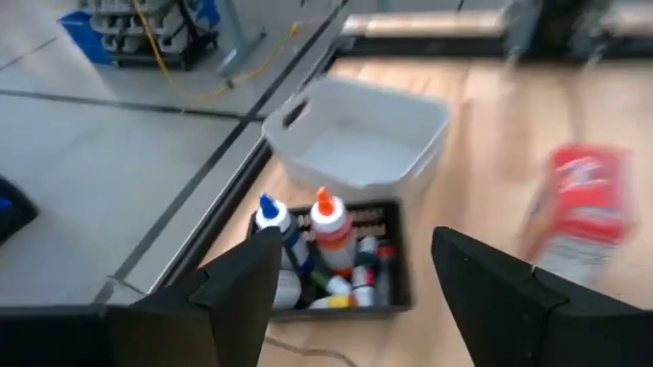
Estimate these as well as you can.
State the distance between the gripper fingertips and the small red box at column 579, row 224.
0.175 m in a straight line.
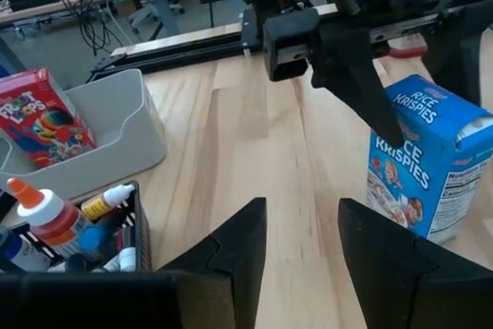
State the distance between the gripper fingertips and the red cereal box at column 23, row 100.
0.411 m in a straight line.
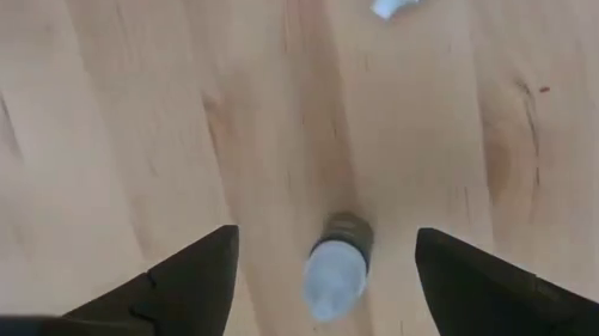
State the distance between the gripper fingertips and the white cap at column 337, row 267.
0.009 m in a straight line.
